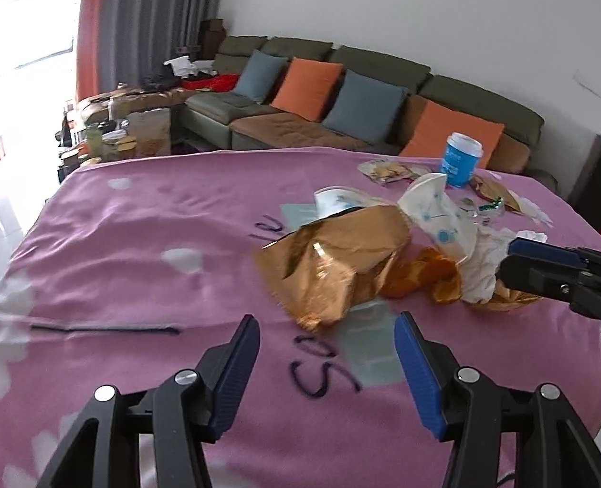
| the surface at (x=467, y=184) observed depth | 41.0 centimeters |
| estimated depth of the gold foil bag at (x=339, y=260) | 17.2 centimeters |
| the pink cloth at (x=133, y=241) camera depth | 21.3 centimeters |
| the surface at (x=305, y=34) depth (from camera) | 201.6 centimeters |
